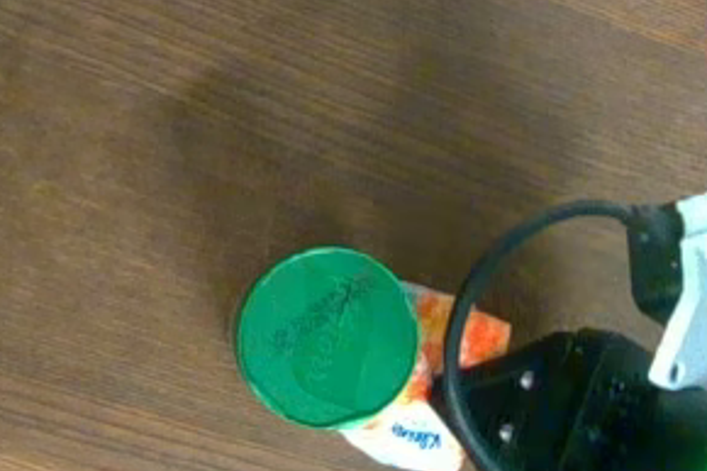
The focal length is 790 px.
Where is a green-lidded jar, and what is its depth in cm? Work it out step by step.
Position in the image: (325, 320)
Edges: (254, 391), (401, 286)
Size in the image = √((401 - 254)² + (391 - 286)²) = 181 px
Actual size ≈ 6.5 cm
Distance from the camera = focal length × actual size / size in the image = 790 × 6.5 / 181 = 28.4 cm
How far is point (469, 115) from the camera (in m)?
0.369
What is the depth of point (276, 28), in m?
0.365
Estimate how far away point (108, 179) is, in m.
0.363
